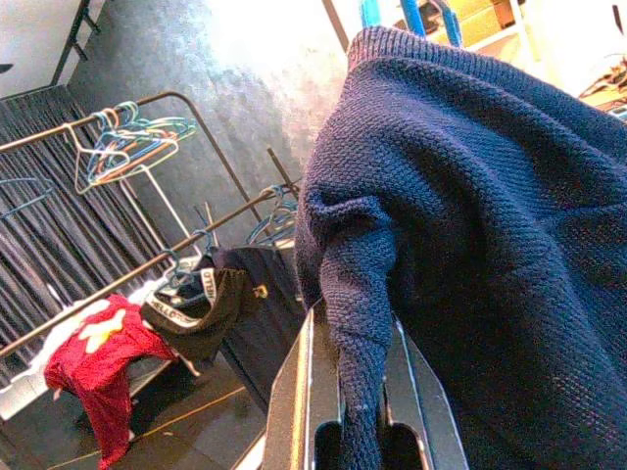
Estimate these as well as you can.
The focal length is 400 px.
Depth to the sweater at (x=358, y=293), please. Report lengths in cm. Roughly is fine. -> approx. 8 centimetres
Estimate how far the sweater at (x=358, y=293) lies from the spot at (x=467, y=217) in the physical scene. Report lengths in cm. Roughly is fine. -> approx. 3 centimetres
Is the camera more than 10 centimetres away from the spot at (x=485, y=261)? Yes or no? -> no
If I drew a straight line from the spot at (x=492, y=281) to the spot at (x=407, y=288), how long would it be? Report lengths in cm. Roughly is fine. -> approx. 2 centimetres
